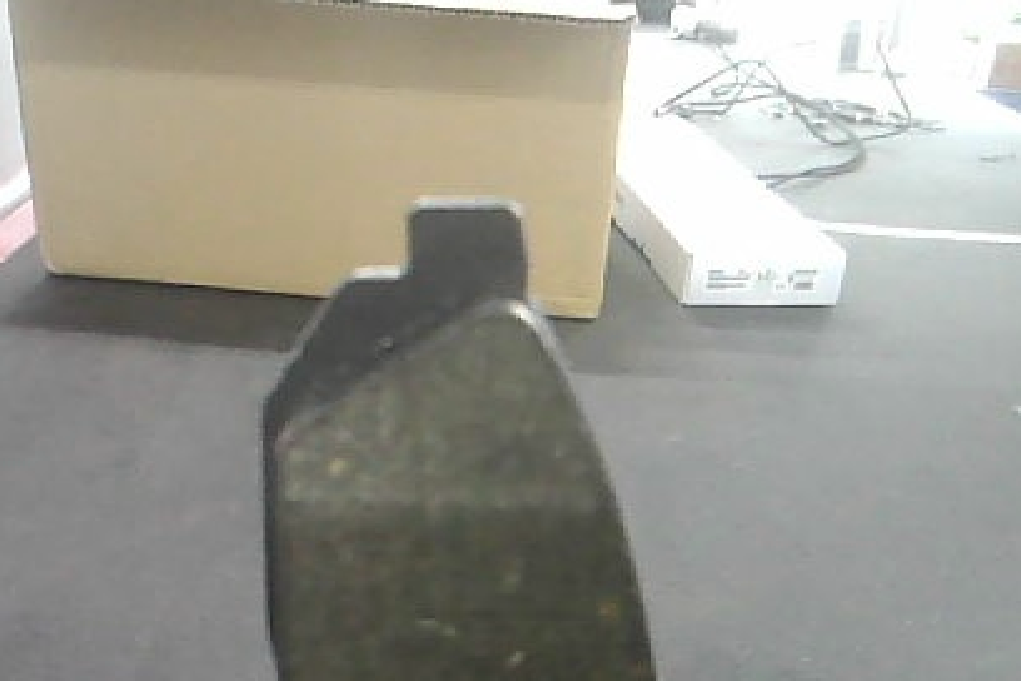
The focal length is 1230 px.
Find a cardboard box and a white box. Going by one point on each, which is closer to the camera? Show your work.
Cardboard box: at (316, 143), depth ≈ 93.9 cm
White box: at (729, 231), depth ≈ 109.2 cm
Comparison: 93.9 < 109.2
Closer to the camera: cardboard box
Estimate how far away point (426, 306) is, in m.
0.110
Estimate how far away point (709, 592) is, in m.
0.644
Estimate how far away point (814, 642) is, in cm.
60.8
